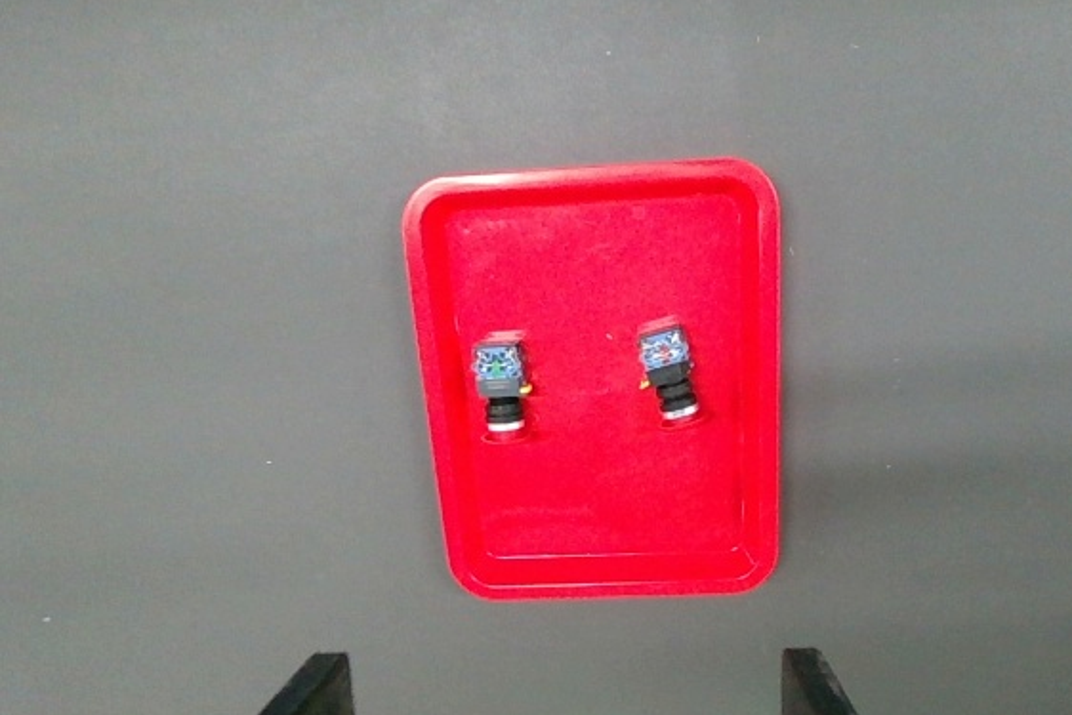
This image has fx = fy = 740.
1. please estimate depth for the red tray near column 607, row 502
0.603 metres
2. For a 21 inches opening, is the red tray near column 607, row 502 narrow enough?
Yes
